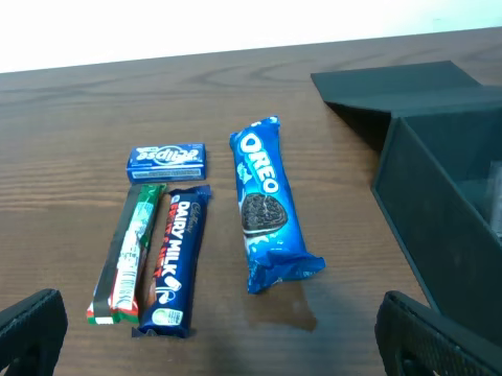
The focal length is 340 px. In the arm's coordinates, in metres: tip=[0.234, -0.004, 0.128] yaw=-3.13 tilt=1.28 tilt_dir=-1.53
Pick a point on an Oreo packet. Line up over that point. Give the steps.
Oreo packet: at (281, 261)
Spot straight below the gripper: below the picture
Error right in the picture ≈ 0.035 m
Error up in the picture ≈ 0.089 m
Picture right, in the arm's axes = (cos(yaw), sin(yaw)) = (cos(-3.13), sin(-3.13)) = (-1.000, -0.012)
Picture up, in the arm's axes = (-sin(yaw), cos(yaw)) = (0.012, -1.000)
Move = error right * picture right + error up * picture up = 0.035 * (-1.000, -0.012) + 0.089 * (0.012, -1.000) = (-0.034, -0.089) m
New position = tip + move = (0.234, -0.004) + (-0.034, -0.089) = (0.200, -0.093) m
Distance to move = sqrt((-0.034)^2 + (-0.089)^2) = 0.095 m
Lined up already (within 0.02 m)? 0.095 >= 0.02, so no
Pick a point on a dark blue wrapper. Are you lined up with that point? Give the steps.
Dark blue wrapper: at (167, 314)
Spot straight below the gripper: below the picture
Error right in the picture ≈ -0.043 m
Error up in the picture ≈ 0.061 m
Picture right, in the arm's axes = (cos(yaw), sin(yaw)) = (cos(-3.13), sin(-3.13)) = (-1.000, -0.012)
Picture up, in the arm's axes = (-sin(yaw), cos(yaw)) = (0.012, -1.000)
Move = error right * picture right + error up * picture up = -0.043 * (-1.000, -0.012) + 0.061 * (0.012, -1.000) = (0.044, -0.060) m
New position = tip + move = (0.234, -0.004) + (0.044, -0.060) = (0.278, -0.064) m
Distance to move = sqrt(0.044^2 + (-0.060)^2) = 0.074 m
Lined up (within 0.02 m)? 0.074 >= 0.02, so no
